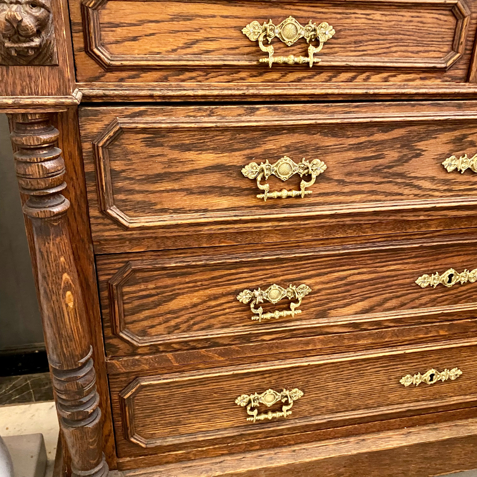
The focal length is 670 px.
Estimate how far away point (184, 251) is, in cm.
113.7
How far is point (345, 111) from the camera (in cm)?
109.6
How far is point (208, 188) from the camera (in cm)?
109.5
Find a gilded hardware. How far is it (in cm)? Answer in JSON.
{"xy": [288, 38], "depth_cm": 103.9}
